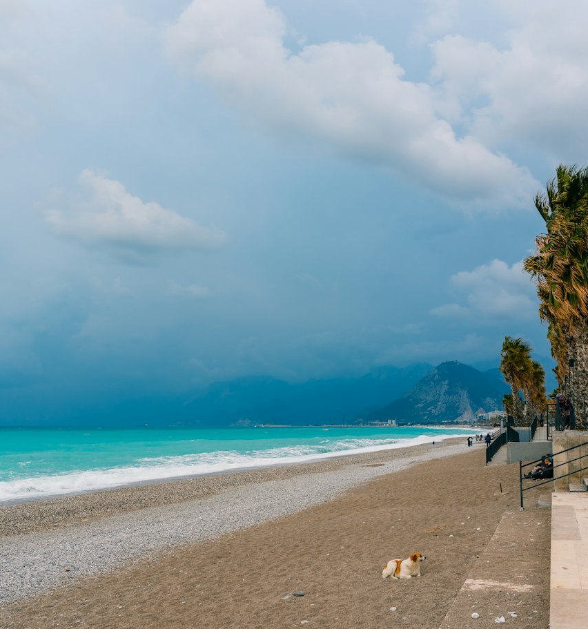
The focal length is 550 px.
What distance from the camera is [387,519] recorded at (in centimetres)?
1469

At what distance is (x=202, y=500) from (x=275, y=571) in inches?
591

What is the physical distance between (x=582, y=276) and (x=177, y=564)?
13386mm

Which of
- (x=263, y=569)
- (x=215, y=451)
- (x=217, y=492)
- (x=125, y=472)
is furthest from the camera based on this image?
(x=215, y=451)

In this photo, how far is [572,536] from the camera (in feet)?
28.2

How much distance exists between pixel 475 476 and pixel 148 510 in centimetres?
1385

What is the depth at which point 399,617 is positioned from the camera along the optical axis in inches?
275

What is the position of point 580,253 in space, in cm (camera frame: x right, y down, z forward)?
(862, -182, 1625)

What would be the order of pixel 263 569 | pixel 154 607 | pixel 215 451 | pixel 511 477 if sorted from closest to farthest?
pixel 154 607
pixel 263 569
pixel 511 477
pixel 215 451

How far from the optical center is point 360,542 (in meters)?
12.0

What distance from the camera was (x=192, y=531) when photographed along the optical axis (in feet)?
52.9

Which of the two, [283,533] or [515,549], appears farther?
[283,533]

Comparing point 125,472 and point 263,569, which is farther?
point 125,472

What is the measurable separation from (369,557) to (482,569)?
2.89 meters

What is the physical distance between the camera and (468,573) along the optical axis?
849 centimetres

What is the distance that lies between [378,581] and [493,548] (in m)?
2.20

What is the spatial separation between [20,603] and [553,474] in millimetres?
13280

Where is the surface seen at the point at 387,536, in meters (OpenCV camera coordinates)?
(2.15, 5.09, 12.37)

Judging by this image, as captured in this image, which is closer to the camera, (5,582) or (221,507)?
(5,582)

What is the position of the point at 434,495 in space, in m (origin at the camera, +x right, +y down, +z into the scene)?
(4.92, 6.35, 18.87)

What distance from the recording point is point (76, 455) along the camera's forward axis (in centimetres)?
7173

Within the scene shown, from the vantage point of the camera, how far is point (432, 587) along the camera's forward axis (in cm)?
803

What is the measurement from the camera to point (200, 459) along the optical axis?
191 feet
